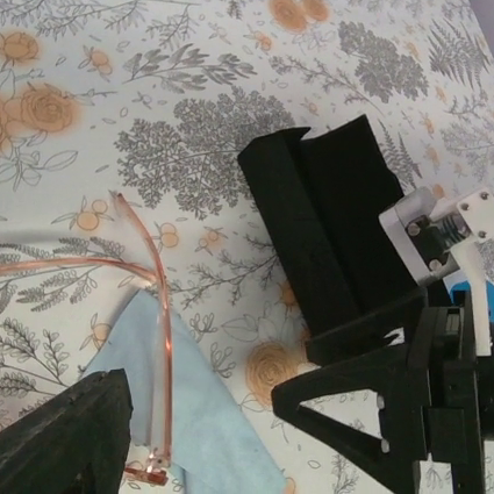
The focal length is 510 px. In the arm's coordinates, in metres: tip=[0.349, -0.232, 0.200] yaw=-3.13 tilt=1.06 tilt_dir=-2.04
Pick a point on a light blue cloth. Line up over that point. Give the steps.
Light blue cloth: at (221, 458)
Going straight down, the gripper lands at: (53, 430)
Offset right in the picture ~ 0.090 m
Offset up in the picture ~ -0.012 m
Picture right, in the arm's axes = (cos(yaw), sin(yaw)) = (cos(-3.13), sin(-3.13)) = (-1.000, -0.012)
Picture up, in the arm's axes = (-sin(yaw), cos(yaw)) = (0.012, -1.000)
Move = offset right * picture right + offset up * picture up = 0.090 * (-1.000, -0.012) + (-0.012) * (0.012, -1.000) = (-0.090, 0.011) m
Goal = tip + move = (0.349, -0.232) + (-0.090, 0.011) = (0.259, -0.221) m
Distance to move = sqrt((-0.090)**2 + 0.011**2) = 0.091 m
Already lined up (within 0.02 m)? 0.091 >= 0.02, so no
